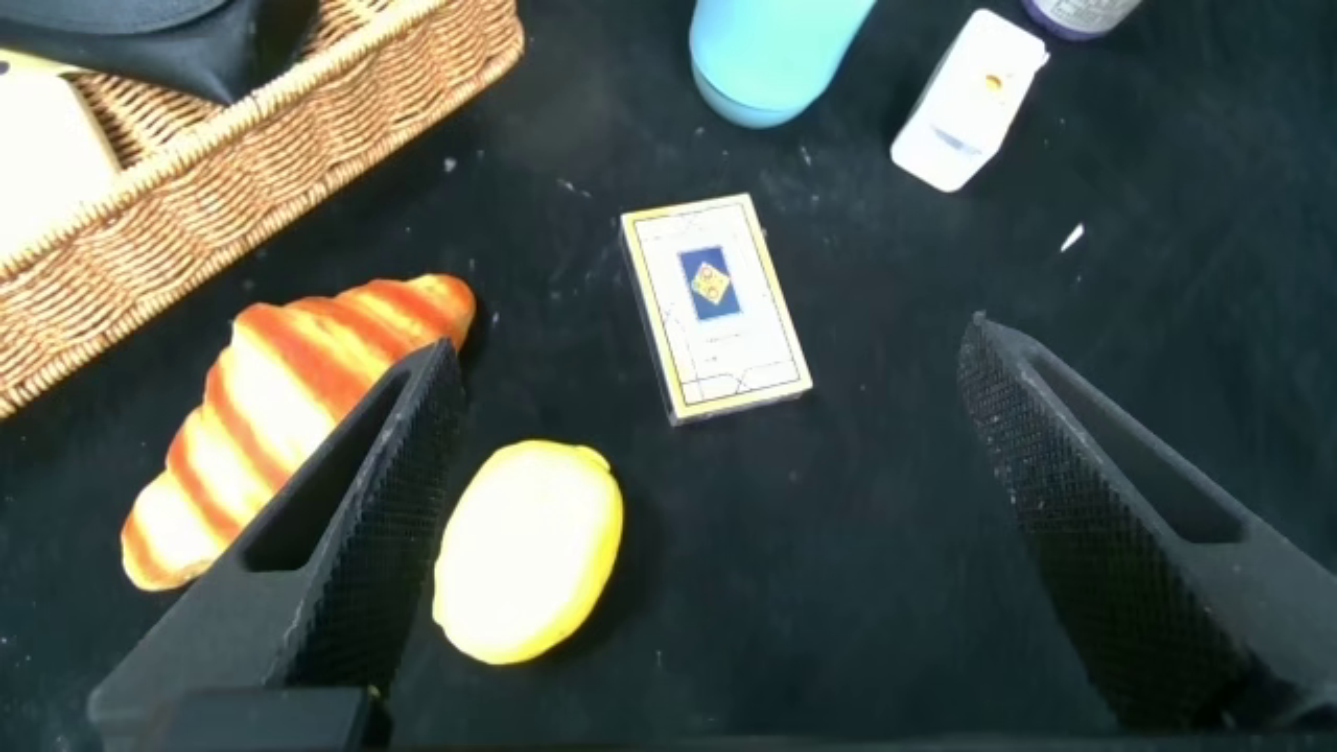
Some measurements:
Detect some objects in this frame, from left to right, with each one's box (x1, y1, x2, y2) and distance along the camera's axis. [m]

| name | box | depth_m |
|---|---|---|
| wicker basket | [0, 0, 524, 418] | 0.250 |
| croissant | [121, 276, 476, 589] | 0.230 |
| yellow lemon | [432, 441, 623, 664] | 0.220 |
| light blue cup | [689, 0, 875, 127] | 0.301 |
| white plastic object | [890, 10, 1049, 192] | 0.318 |

